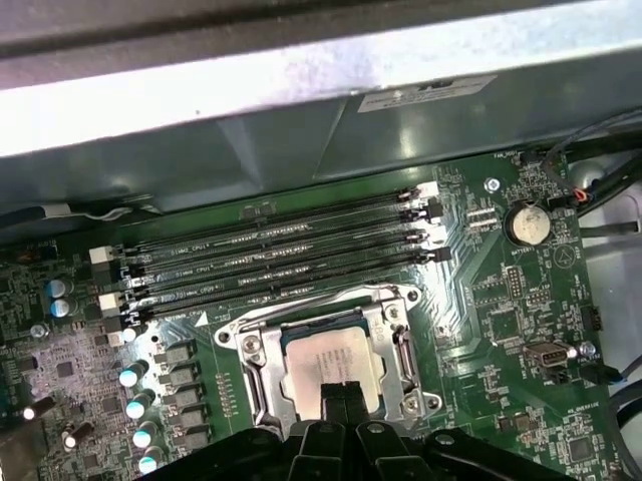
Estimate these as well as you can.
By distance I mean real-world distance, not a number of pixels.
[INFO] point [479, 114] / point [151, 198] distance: 12.7 cm
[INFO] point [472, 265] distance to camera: 20.2 cm
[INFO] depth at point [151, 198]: 16.3 cm
